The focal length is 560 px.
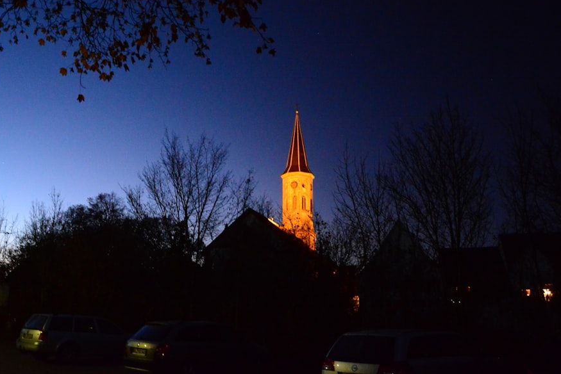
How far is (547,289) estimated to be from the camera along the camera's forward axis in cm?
1910

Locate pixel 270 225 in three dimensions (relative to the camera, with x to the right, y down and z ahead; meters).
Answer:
(-0.39, 1.45, 21.03)

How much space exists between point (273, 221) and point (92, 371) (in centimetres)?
847

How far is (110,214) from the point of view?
54.4 meters

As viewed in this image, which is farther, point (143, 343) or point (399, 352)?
point (143, 343)

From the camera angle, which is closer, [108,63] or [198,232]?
[108,63]

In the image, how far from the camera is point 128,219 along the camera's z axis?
29.0 meters

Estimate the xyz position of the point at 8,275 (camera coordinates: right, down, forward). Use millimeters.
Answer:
(-19055, 6165, 38948)

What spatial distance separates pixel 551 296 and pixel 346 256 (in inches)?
261

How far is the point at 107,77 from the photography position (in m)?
8.51

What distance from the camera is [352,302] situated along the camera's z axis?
19575 millimetres

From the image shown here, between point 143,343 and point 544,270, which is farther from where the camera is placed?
point 544,270

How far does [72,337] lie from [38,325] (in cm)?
129

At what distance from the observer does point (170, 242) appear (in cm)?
2386

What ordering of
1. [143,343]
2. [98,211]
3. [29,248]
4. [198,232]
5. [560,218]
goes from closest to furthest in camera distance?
[143,343]
[560,218]
[198,232]
[29,248]
[98,211]

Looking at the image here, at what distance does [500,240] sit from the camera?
1924 centimetres

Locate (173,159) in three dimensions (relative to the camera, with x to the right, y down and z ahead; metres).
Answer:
(-4.73, -1.20, 24.73)

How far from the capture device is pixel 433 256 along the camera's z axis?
17.3 meters

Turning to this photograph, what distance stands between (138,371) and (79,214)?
48276 mm

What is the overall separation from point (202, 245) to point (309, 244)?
5817 mm

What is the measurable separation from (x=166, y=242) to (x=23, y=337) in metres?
7.02

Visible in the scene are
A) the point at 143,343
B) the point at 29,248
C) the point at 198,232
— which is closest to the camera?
the point at 143,343

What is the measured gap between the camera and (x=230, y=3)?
299 inches
